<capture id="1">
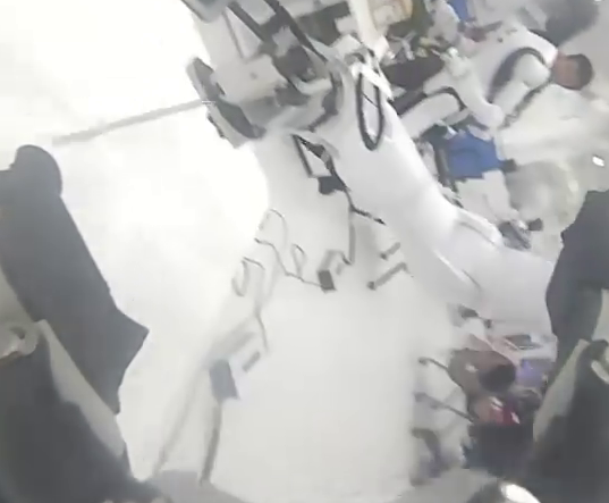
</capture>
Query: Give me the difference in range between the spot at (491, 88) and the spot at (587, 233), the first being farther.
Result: roughly 2.131 m
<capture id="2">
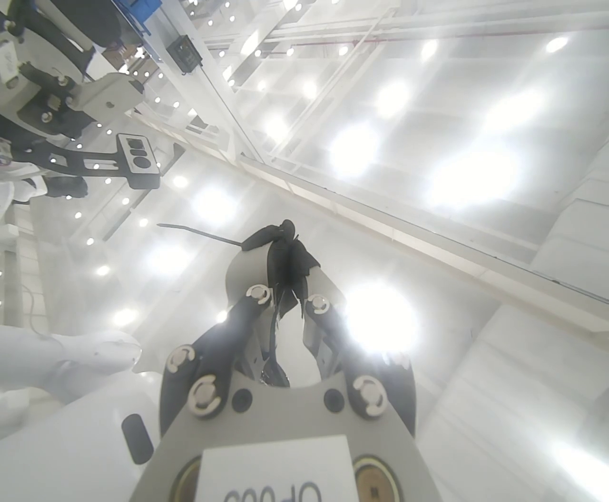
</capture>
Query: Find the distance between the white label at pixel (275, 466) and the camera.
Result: roughly 0.051 m
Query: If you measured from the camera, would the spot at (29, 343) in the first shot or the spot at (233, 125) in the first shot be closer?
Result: the spot at (29, 343) in the first shot
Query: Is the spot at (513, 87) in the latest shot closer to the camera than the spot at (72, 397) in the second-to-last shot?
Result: no
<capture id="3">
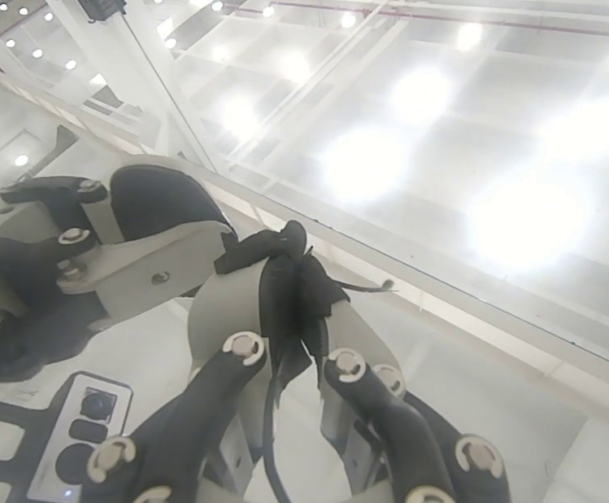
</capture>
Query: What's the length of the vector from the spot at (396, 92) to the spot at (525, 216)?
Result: roughly 1.966 m
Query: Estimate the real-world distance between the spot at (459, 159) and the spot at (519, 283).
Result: roughly 1.398 m
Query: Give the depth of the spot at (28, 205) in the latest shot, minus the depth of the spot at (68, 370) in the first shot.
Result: 0.068 m
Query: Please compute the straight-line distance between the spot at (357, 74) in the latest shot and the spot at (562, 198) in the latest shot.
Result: roughly 2.375 m
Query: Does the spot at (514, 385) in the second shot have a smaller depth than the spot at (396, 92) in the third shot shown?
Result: yes
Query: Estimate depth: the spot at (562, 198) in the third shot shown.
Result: roughly 2.637 m
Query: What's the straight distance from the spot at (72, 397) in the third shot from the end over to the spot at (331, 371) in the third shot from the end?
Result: roughly 2.714 m
